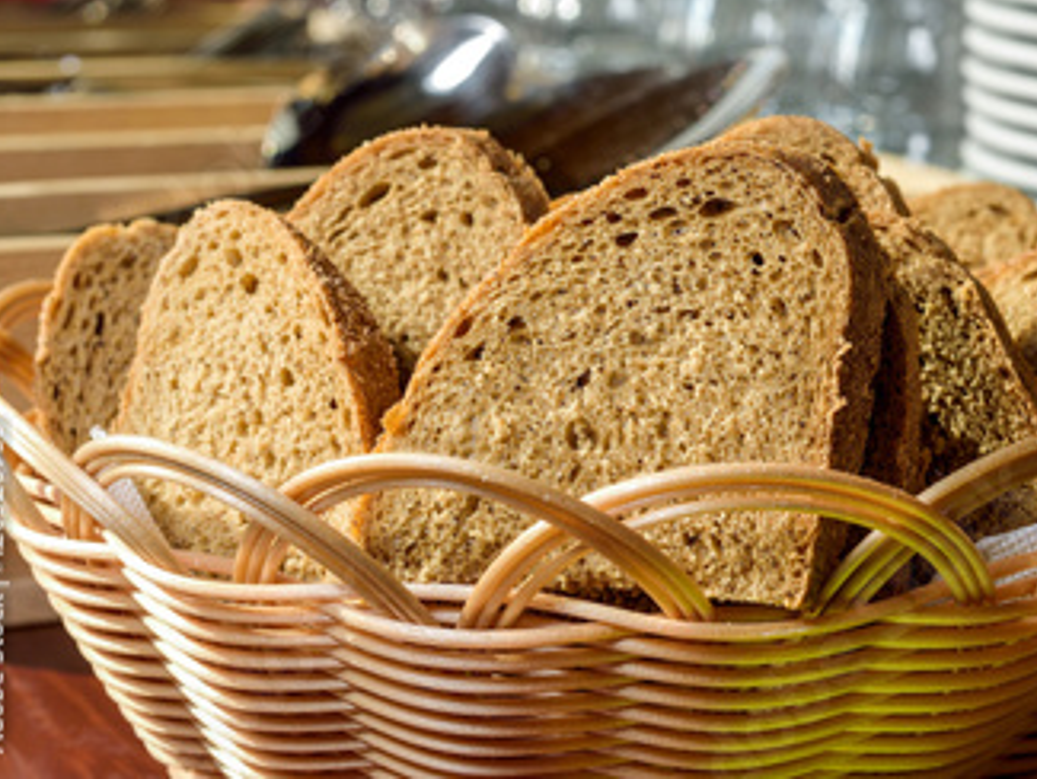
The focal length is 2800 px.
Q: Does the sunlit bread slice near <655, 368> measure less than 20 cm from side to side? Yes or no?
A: Yes
